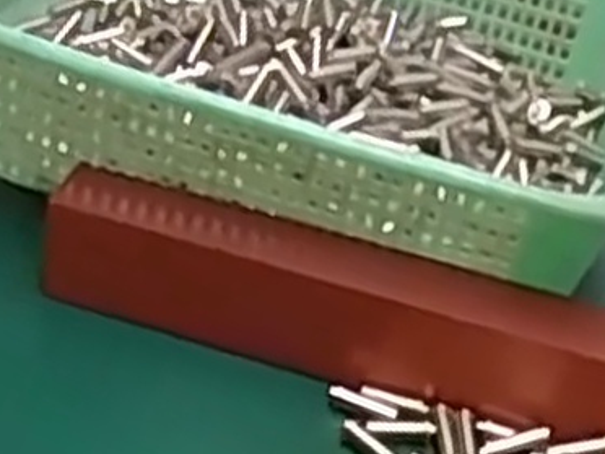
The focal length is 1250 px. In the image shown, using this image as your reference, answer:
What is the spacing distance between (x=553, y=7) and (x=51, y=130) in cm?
23.7

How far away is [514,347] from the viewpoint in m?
0.368

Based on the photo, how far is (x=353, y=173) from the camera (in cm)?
37.8

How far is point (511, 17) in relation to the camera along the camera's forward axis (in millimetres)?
543

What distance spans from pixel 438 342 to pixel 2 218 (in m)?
0.156

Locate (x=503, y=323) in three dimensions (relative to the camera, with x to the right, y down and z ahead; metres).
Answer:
(0.059, 0.028, 0.368)

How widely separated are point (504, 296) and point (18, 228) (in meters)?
0.166

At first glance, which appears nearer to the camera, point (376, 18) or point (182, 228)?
point (182, 228)

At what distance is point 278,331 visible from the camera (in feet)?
1.278

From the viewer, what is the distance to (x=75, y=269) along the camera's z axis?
39.5cm

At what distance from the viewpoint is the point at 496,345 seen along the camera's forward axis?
0.370 m

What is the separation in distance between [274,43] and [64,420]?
15.1 centimetres

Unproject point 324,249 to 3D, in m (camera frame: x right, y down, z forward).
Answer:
(0.007, 0.007, 0.388)

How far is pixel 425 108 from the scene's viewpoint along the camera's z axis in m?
0.452

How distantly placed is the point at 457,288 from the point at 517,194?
4.3cm

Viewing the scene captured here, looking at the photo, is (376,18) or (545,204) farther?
(376,18)

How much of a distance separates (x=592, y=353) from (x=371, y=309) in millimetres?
65

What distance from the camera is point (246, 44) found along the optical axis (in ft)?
1.462

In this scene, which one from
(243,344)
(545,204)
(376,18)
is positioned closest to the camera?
(545,204)

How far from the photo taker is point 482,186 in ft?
1.157

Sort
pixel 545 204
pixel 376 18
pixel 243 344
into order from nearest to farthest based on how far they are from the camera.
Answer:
pixel 545 204 → pixel 243 344 → pixel 376 18

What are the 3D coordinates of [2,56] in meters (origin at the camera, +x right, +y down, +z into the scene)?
(-0.094, -0.054, 0.387)

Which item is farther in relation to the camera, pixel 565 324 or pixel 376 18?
pixel 376 18
